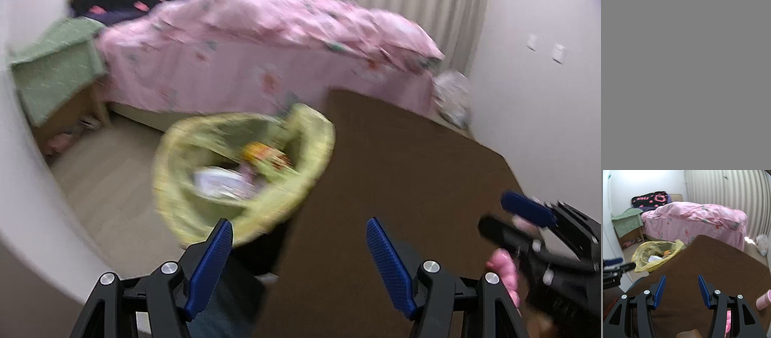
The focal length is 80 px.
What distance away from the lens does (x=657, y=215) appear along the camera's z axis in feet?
3.255

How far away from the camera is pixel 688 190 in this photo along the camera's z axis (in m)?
2.194

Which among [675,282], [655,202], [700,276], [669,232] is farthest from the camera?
[655,202]

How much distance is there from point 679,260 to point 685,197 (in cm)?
286.0

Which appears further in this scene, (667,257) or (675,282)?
(667,257)

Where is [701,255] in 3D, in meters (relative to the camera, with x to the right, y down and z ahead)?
(0.066, 0.008, 0.353)

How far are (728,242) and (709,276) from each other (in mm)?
360

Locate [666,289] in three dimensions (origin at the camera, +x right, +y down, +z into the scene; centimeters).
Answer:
(-6.0, 10.6, 21.9)

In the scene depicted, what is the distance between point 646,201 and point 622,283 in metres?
1.876

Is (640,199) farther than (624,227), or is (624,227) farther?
(640,199)

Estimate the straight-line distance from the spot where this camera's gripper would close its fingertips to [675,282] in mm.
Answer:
126

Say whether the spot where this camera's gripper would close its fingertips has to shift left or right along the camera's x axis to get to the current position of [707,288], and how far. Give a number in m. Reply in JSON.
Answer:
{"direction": "right", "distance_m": 0.031}

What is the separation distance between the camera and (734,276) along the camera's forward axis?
0.885 ft

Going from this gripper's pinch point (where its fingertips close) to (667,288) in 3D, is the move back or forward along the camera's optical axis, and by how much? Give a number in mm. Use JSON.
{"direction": "forward", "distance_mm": 92}

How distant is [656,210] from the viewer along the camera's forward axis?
0.977 metres

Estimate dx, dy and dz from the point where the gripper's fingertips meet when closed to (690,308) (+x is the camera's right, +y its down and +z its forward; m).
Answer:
(0.018, 0.103, 0.051)

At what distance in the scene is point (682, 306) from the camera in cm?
18.1

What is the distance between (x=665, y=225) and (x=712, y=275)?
0.890 metres

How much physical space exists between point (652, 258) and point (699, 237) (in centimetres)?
32.1

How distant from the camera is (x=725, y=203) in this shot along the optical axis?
5.603 feet

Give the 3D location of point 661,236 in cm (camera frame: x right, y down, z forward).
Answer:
(-37.9, -26.7, 114.3)

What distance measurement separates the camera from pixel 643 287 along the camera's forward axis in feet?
0.701

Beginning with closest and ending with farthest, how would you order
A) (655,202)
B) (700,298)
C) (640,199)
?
(700,298) → (640,199) → (655,202)

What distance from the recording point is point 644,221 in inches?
53.93

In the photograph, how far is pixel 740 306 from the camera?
0.164 feet

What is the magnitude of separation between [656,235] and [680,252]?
106.2 cm

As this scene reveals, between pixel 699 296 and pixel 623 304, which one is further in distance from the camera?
pixel 699 296
